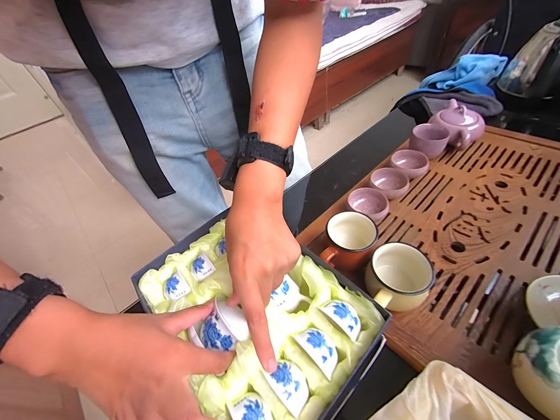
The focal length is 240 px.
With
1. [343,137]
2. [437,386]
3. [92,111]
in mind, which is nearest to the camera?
[437,386]

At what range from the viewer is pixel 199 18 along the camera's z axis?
0.304 m

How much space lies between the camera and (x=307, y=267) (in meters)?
0.288

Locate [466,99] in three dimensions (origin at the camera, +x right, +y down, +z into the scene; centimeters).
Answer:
(46.5, -27.6, 60.0)

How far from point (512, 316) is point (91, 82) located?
0.598m

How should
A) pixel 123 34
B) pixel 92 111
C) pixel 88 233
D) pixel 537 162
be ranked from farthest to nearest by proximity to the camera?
pixel 88 233 → pixel 537 162 → pixel 92 111 → pixel 123 34

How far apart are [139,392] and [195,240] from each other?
0.602 ft

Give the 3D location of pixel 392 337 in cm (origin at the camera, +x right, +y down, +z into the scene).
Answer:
(13.4, 15.1, 28.6)

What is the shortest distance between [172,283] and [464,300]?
1.217 ft

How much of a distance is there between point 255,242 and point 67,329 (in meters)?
0.164

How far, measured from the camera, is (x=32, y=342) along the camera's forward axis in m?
0.184

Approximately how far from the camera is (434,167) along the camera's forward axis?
18.65 inches

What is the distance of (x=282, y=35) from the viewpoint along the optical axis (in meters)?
0.251

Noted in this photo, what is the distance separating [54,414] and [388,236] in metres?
0.953

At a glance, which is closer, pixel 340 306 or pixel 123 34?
pixel 340 306

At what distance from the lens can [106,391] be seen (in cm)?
19.5

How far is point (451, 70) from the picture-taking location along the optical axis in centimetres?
69.0

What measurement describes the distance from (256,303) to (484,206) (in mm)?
419

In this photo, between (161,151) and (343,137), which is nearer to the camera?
(161,151)

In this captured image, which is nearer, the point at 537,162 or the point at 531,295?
the point at 531,295

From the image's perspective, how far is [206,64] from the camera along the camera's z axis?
35.5cm

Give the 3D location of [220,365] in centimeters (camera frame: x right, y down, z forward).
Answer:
(-5.5, 14.3, 22.2)

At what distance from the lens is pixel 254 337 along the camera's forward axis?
0.205 metres
